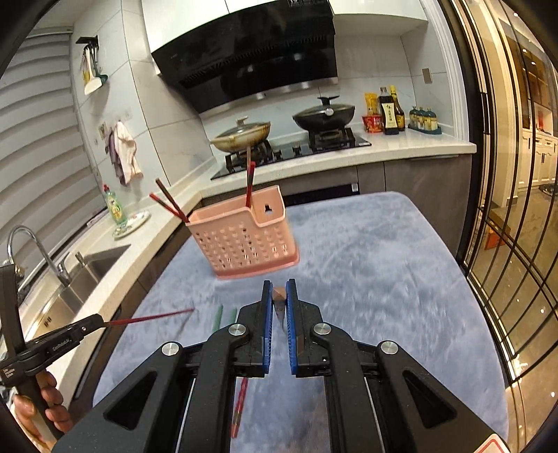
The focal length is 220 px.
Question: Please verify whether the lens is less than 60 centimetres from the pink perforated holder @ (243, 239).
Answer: Yes.

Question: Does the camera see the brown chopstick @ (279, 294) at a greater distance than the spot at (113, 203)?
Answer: No.

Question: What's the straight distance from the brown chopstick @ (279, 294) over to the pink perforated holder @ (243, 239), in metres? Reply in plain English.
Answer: distance from the brown chopstick @ (279, 294) to the pink perforated holder @ (243, 239) is roughly 0.281 metres

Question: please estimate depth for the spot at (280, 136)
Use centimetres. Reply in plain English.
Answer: The distance between the lens and the spot at (280, 136) is 128.2 centimetres.

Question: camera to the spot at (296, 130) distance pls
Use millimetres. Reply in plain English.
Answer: The camera is separated from the spot at (296, 130) by 1254 millimetres.

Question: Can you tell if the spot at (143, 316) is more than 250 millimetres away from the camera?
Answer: Yes.

